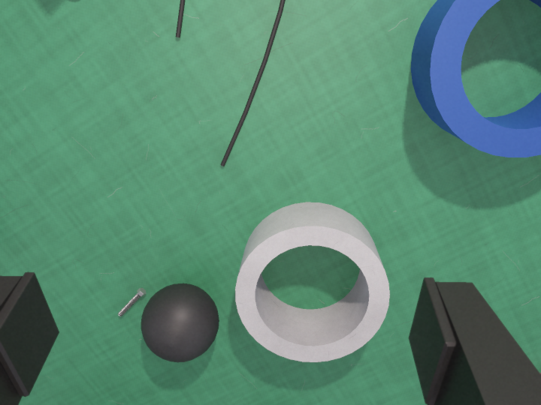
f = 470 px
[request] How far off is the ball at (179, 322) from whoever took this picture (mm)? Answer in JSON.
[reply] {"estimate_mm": 324}
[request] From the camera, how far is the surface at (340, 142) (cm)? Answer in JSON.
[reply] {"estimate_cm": 33.1}
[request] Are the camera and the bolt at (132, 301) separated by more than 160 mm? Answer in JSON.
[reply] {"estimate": true}
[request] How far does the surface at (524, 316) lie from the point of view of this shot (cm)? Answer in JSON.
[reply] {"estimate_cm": 36.6}
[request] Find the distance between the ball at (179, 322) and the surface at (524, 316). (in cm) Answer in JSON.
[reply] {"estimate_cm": 26.1}
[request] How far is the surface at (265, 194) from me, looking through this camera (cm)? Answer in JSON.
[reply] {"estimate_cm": 34.6}
